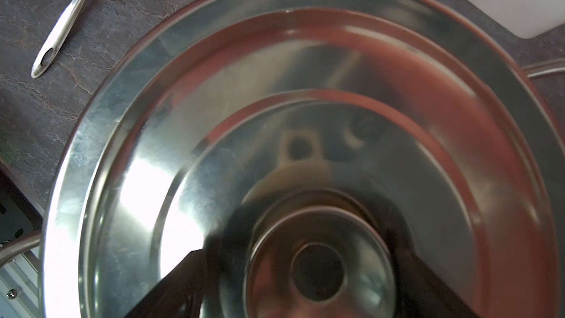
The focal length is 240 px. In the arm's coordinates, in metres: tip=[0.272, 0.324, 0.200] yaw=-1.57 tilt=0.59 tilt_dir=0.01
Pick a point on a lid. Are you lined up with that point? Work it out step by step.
Lid: pixel (192, 168)
Where the gripper would land: (297, 264)
Error right in the image ≈ -0.050 m
Error up in the image ≈ 0.034 m
Image right, in the arm's axes = (cos(yaw), sin(yaw)) = (cos(-1.57), sin(-1.57)) = (0.001, -1.000)
Image up, in the arm's axes = (-sin(yaw), cos(yaw)) = (1.000, 0.001)
Move = error right · image right + error up · image up = -0.050 · (0.001, -1.000) + 0.034 · (1.000, 0.001) = (0.034, 0.050) m
New position = tip + move = (0.272, 0.324) + (0.034, 0.050) = (0.306, 0.374) m
Length of the move = √(0.034² + 0.050²) = 0.060 m
Lined up (within 0.02 m)? 0.060 ≥ 0.02, so no
